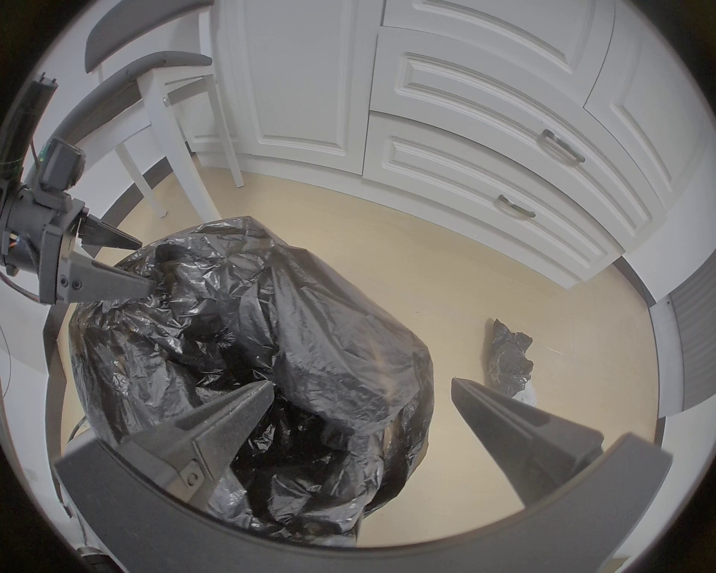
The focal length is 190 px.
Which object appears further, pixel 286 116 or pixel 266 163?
pixel 266 163

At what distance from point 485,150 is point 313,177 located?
1.584 ft

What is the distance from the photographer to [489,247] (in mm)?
521

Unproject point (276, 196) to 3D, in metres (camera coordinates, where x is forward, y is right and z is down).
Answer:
(0.553, -0.259, -0.286)

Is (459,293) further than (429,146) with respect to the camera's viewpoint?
Yes

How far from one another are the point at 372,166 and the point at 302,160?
21.7cm

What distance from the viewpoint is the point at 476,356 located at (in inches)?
14.46

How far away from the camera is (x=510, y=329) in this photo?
401 millimetres

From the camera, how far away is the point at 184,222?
48.3 cm

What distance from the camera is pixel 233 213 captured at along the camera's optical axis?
1.678ft

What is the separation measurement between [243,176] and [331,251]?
1.676ft

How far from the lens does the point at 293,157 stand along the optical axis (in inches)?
19.68

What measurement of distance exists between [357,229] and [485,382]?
47.7 cm

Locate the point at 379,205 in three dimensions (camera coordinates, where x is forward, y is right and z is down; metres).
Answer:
(0.559, 0.067, -0.246)

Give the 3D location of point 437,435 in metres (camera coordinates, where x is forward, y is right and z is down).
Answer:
(0.290, 0.147, 0.275)

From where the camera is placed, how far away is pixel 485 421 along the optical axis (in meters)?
0.061

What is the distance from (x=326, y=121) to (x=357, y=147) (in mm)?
101

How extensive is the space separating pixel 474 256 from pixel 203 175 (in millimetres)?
1063

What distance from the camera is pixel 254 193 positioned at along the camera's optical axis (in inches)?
21.96

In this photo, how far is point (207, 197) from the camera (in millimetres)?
253

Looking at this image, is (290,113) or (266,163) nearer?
(290,113)

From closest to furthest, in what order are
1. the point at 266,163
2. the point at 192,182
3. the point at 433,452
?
1. the point at 192,182
2. the point at 433,452
3. the point at 266,163

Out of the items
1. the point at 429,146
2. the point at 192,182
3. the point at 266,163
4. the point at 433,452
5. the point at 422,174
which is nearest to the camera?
the point at 192,182
